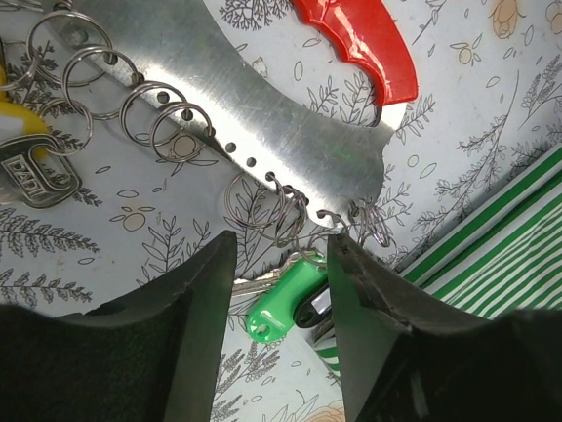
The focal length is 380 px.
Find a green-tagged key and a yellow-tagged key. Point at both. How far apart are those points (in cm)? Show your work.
Green-tagged key: pixel (270, 318), depth ≈ 17.1 cm
Yellow-tagged key: pixel (1, 121), depth ≈ 11.9 cm
Gap in the image plane ≈ 11.5 cm
Depth gap = 17.1 − 11.9 = 5.2 cm
Total distance = √(gap in the image plane² + depth gap²) = √(11.5² + 5.2²) = 12.6 cm
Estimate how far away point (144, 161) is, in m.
0.138
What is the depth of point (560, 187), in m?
0.196
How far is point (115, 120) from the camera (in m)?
0.131
